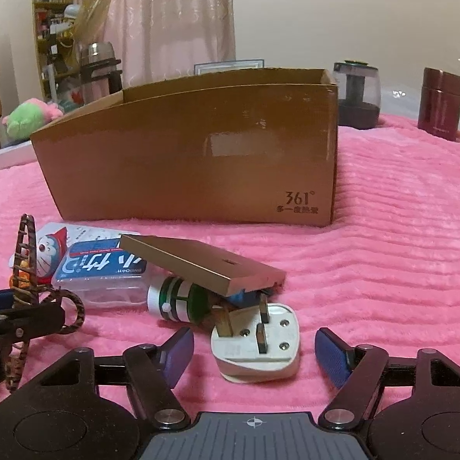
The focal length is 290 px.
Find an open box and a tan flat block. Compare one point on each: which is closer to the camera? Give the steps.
Open box: pixel (193, 158), depth ≈ 23.5 cm
Tan flat block: pixel (205, 265), depth ≈ 15.1 cm
Comparison: 15.1 < 23.5
Answer: tan flat block
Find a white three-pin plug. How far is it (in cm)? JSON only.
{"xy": [257, 344], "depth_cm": 15.3}
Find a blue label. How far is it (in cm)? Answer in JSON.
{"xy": [104, 273], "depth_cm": 18.3}
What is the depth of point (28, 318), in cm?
11.6
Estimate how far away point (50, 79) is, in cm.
124.6
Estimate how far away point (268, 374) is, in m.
0.145
